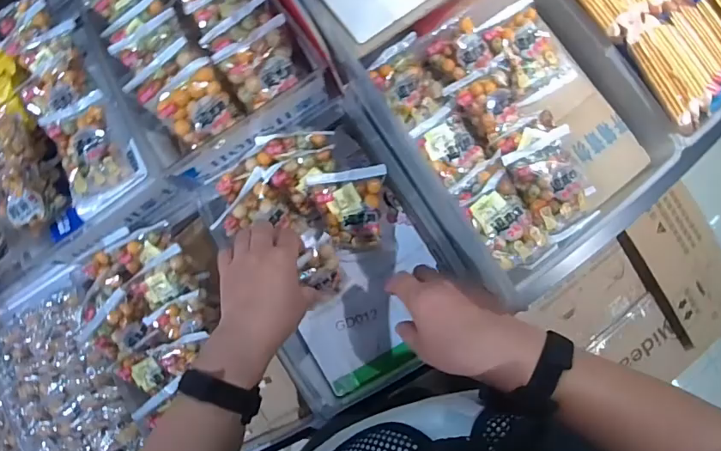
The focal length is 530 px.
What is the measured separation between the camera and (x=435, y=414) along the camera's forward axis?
43.8 centimetres

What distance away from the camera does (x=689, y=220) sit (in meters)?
0.977

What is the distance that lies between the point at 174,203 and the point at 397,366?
0.321 meters

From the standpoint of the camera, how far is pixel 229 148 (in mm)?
552

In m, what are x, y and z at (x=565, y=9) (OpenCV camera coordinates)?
(0.254, -0.246, 0.566)

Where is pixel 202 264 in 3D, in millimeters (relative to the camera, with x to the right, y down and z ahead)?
(-195, 53, 645)

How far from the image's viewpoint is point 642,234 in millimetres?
970

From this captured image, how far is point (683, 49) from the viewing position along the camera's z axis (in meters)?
0.517

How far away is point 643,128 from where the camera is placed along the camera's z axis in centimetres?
56.4

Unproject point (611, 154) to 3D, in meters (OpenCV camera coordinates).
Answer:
(0.298, -0.071, 0.575)

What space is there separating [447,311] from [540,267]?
0.184m

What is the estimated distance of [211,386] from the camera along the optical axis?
404 mm

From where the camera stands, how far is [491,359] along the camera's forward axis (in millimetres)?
384

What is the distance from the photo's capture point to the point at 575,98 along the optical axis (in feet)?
1.961
